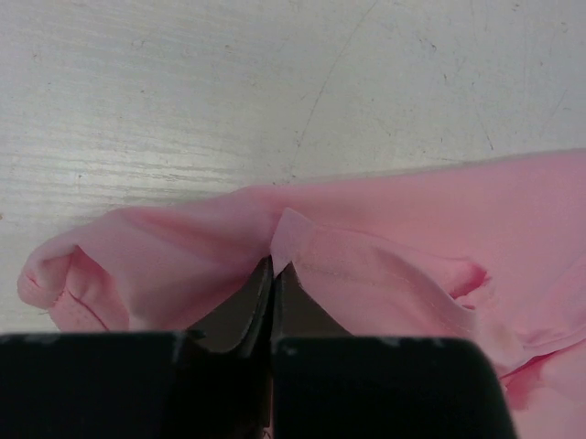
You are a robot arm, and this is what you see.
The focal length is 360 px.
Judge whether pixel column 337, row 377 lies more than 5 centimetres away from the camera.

no

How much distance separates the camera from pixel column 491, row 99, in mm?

That's 198 millimetres.

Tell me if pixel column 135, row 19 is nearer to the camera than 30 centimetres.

yes

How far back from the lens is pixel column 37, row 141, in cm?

Approximately 13.5 centimetres.

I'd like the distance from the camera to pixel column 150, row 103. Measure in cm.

14.6 centimetres, roughly.

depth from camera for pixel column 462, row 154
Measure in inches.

7.6 inches from the camera.

